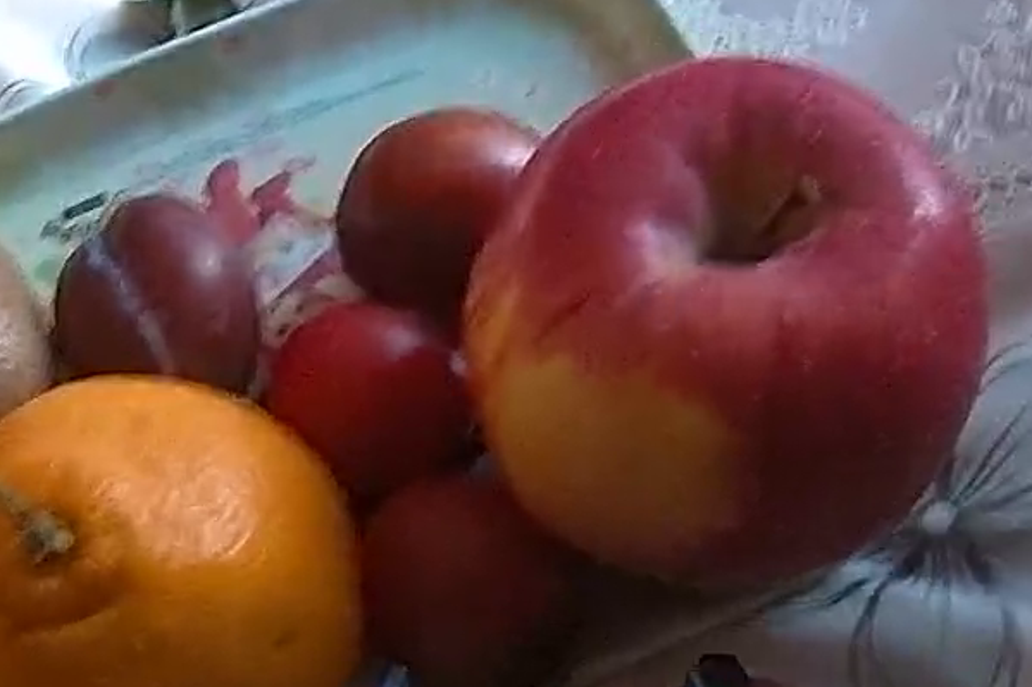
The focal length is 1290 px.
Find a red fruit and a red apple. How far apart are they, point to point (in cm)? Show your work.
Red fruit: at (366, 381), depth ≈ 20.0 cm
Red apple: at (729, 312), depth ≈ 15.9 cm
Difference in the image plane ≈ 5.2 cm
Depth difference = 20.0 - 15.9 = 4.1 cm
Total distance = sqrt(difference in the image plane^2 + depth difference^2) = sqrt(5.2^2 + 4.1^2) = 6.6 cm
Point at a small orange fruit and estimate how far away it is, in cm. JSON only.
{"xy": [185, 591], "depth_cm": 15.9}
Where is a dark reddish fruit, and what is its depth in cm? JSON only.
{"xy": [155, 288], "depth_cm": 20.9}
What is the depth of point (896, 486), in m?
0.170
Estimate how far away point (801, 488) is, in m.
0.163
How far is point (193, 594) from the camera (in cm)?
16.0
